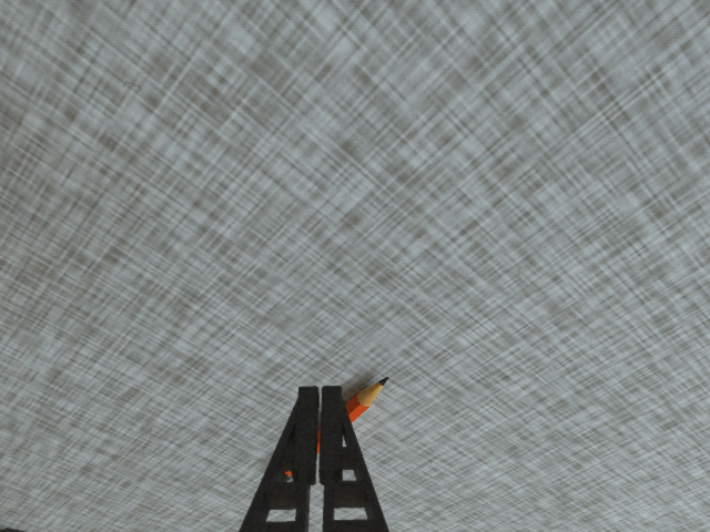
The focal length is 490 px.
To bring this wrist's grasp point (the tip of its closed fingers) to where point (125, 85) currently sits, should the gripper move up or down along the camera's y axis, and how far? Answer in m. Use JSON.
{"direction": "up", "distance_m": 0.103}

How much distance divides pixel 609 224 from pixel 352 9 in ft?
0.45

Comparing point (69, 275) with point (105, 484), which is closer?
point (69, 275)

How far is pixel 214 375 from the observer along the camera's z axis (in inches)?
10.41

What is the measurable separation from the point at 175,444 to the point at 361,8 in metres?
0.27

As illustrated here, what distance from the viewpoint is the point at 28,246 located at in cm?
21.6

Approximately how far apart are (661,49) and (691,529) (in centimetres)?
35.9

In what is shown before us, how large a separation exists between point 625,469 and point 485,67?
27.8 cm

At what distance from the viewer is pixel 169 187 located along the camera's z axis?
0.654 ft

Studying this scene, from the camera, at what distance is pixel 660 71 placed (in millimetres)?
172

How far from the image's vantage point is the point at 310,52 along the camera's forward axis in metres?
0.17

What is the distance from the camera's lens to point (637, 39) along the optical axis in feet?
0.55

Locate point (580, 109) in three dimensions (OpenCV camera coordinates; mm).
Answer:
(83, -58, 180)

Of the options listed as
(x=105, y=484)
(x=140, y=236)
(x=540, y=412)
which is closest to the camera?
(x=140, y=236)

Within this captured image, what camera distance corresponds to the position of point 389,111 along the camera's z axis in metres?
0.18

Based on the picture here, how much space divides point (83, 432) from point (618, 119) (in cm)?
32.3

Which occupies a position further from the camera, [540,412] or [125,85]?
[540,412]

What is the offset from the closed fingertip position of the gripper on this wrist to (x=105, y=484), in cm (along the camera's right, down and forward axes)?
(-15.6, 10.8, 17.9)

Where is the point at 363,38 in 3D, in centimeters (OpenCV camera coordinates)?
(0.3, -7.7, 16.6)

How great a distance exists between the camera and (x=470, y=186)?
0.20 metres

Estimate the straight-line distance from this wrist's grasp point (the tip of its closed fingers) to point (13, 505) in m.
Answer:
0.33

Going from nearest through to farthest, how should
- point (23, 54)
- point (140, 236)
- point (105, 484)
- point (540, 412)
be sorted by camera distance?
point (23, 54)
point (140, 236)
point (540, 412)
point (105, 484)

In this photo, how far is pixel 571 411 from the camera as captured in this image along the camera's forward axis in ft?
0.93

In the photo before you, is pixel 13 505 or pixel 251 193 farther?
pixel 13 505

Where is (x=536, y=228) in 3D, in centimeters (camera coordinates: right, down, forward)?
(7.8, -1.6, 21.0)

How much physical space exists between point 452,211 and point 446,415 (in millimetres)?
135

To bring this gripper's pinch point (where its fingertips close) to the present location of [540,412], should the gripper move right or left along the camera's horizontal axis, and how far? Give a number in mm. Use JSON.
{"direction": "right", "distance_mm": 117}
